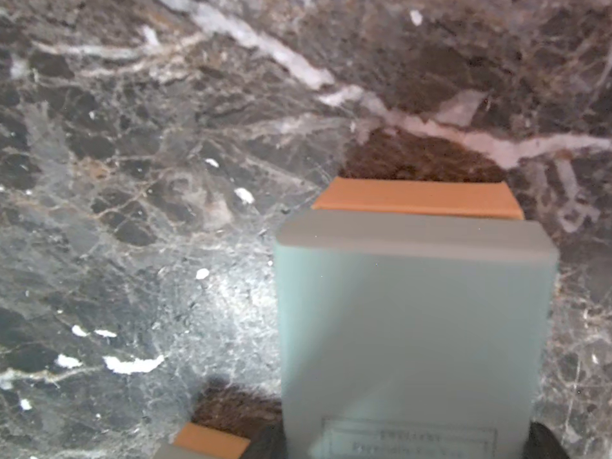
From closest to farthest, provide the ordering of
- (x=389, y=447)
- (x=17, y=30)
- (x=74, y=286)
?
(x=389, y=447) < (x=17, y=30) < (x=74, y=286)

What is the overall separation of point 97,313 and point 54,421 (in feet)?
0.165

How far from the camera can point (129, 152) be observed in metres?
0.138

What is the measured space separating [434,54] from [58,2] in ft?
0.328

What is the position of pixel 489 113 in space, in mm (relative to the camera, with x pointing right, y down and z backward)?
(49, -29, -107)

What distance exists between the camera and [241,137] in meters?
0.128

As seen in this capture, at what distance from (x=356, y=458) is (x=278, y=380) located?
0.212 ft

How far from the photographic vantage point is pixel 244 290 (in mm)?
145

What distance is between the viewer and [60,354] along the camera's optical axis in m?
0.173

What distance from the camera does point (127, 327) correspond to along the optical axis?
162mm

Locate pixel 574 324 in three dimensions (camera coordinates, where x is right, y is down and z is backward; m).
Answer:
(0.082, 0.028, -0.121)

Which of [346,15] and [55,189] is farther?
[55,189]

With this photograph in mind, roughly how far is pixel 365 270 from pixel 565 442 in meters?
0.114

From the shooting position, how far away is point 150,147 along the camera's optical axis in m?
0.136

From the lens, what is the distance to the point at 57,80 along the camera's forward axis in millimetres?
136

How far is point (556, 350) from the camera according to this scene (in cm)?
12.5

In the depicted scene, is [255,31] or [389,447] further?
[255,31]

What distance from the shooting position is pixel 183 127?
13.1cm

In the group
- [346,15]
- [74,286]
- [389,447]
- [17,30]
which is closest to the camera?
[389,447]

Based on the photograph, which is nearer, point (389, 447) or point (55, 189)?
point (389, 447)

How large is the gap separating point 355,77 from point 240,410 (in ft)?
0.373

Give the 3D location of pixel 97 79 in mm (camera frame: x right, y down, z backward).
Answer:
(-55, -39, -133)
